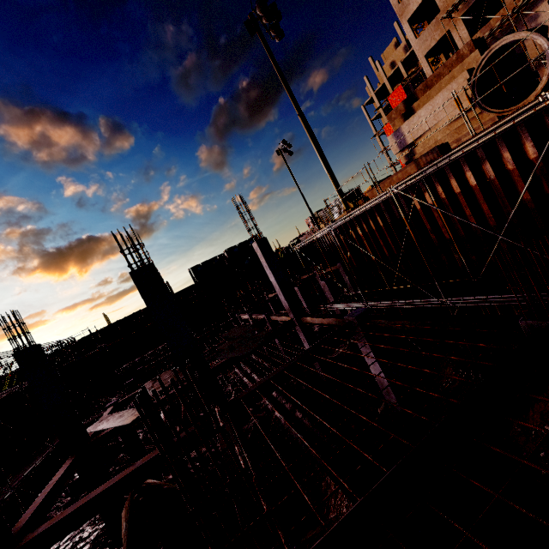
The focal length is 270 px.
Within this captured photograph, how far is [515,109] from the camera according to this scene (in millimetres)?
6980

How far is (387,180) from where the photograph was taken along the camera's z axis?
12242 millimetres

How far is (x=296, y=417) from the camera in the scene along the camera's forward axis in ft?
31.1

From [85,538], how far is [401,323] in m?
14.6

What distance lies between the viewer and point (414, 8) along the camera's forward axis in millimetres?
27469

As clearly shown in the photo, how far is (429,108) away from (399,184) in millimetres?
5688

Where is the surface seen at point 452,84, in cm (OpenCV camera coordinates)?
(664, -708, 1023)

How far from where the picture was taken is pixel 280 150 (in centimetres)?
3197

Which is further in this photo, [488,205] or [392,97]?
[392,97]

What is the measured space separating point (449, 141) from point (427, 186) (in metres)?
3.94

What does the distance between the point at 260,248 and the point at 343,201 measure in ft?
16.9

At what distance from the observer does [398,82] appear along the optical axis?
59.7 metres

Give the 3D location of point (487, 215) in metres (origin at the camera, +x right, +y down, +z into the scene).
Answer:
(6.32, -1.74, 8.14)

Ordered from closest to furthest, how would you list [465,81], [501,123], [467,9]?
1. [501,123]
2. [465,81]
3. [467,9]

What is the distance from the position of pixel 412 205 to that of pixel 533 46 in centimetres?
2518

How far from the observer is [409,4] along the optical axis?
27703mm

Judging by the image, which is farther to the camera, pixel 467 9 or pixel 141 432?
pixel 467 9

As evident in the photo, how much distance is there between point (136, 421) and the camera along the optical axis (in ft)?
35.5

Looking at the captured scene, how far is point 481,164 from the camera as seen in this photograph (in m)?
7.78

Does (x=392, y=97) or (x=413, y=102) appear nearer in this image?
(x=413, y=102)

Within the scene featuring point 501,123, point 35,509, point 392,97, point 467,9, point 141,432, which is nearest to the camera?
point 501,123

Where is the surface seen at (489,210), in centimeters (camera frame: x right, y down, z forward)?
(628, -187, 802)

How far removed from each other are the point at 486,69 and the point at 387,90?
69649 millimetres
